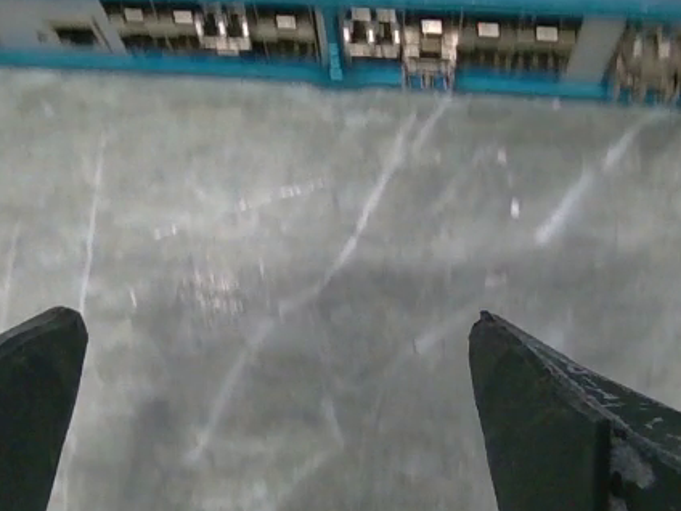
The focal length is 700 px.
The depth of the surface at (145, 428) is 172 mm.
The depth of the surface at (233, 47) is 187 mm.
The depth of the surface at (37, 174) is 200 mm.
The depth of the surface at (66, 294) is 186 mm.
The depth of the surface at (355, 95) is 202 mm.
